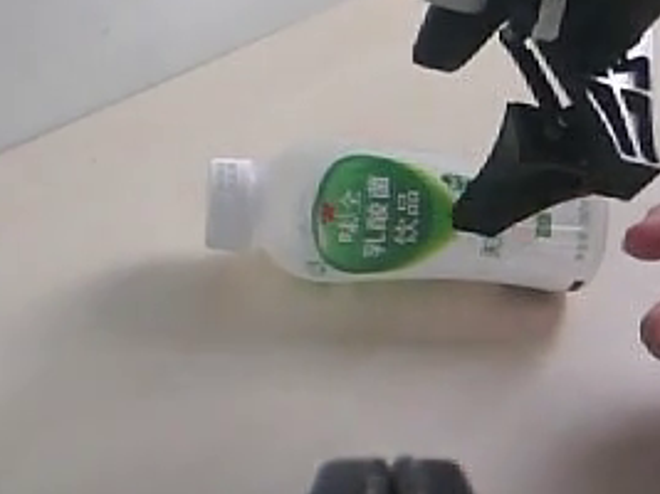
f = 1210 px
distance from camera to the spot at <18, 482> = 45.5cm
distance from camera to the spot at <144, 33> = 62.6cm
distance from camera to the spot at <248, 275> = 55.1cm
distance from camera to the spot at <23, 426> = 47.5cm
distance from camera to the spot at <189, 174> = 60.2cm
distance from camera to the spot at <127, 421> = 48.1cm
